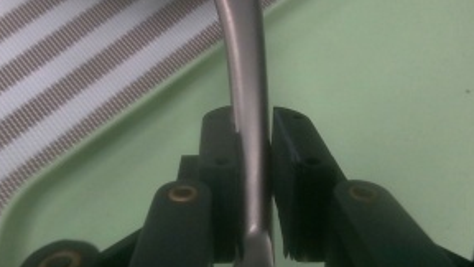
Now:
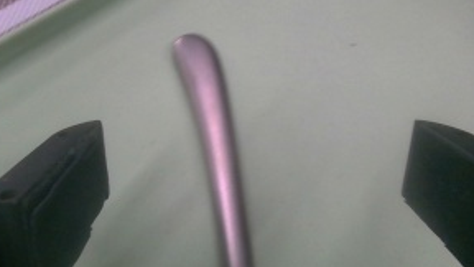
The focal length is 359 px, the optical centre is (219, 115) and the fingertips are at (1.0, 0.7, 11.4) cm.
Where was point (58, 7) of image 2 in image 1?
[209, 46]
